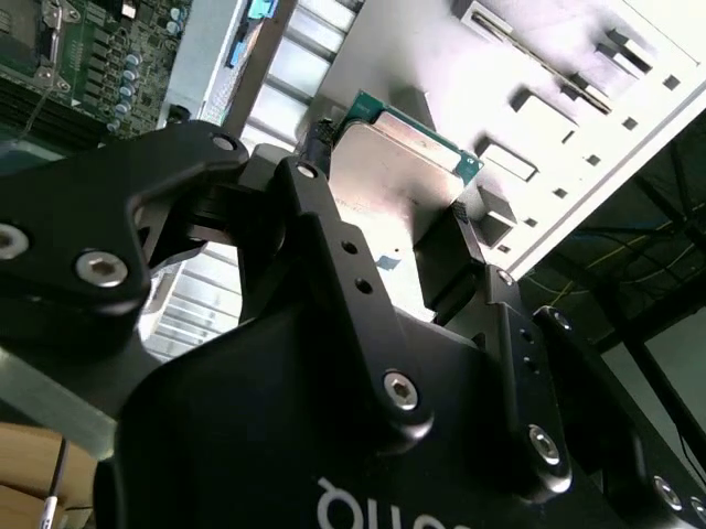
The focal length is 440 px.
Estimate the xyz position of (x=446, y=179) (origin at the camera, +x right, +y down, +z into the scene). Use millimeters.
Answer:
(31, -27, 143)

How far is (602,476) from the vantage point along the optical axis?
0.314 ft

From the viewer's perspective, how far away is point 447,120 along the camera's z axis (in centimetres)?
36.5

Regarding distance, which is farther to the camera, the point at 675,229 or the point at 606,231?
the point at 606,231

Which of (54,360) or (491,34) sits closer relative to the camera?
(54,360)

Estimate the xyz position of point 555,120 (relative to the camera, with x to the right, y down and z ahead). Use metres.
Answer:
(0.167, -0.116, 0.354)

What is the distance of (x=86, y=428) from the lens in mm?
60

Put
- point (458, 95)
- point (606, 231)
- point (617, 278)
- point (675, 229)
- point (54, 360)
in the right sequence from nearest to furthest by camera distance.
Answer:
point (54, 360) → point (458, 95) → point (675, 229) → point (606, 231) → point (617, 278)

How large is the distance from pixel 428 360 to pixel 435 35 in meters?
0.306

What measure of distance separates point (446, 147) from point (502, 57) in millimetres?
246

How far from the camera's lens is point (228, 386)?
64 mm

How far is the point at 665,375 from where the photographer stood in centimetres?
124.2

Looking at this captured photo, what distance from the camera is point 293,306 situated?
0.083m

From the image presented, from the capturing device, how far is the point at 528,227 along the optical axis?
0.445 m

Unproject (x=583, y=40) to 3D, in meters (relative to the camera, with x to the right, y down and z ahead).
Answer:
(0.175, -0.168, 0.326)

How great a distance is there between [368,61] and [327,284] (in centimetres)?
30.1

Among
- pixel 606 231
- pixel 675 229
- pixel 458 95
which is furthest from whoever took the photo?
pixel 606 231

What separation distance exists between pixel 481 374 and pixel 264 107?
1.071 feet

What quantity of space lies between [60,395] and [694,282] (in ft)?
6.325

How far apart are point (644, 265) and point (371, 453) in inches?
69.31

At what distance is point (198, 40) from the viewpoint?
17.6 centimetres

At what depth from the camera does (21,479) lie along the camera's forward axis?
3.605 feet

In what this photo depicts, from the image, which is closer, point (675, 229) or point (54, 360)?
point (54, 360)
